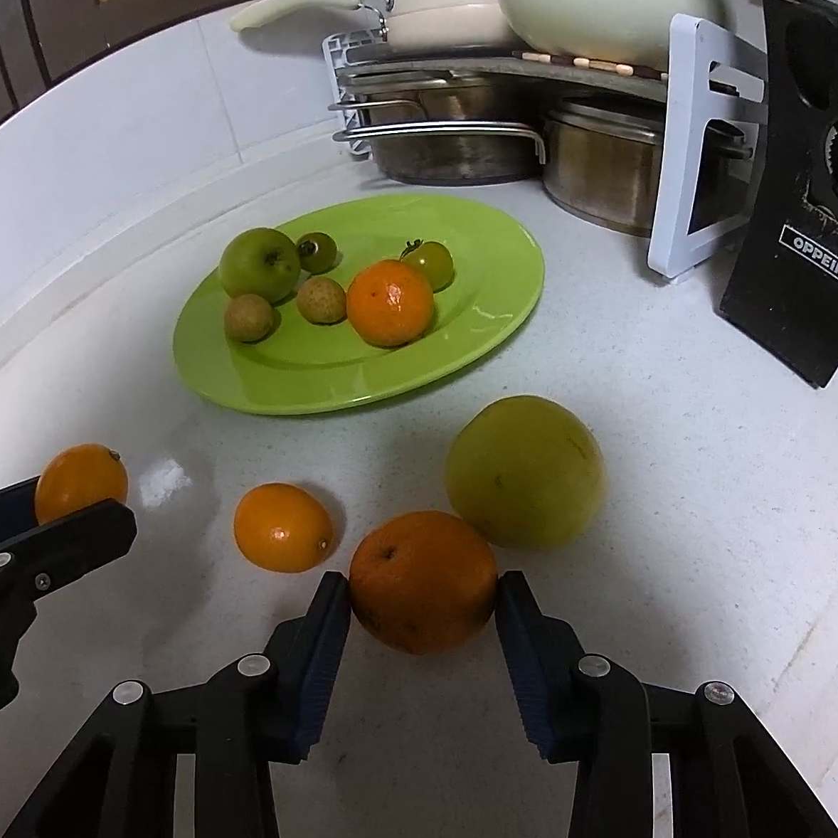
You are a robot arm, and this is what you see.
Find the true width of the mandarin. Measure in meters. 0.041 m
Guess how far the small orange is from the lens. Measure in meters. 0.137 m
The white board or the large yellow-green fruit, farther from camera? The white board
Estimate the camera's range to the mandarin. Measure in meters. 0.185 m
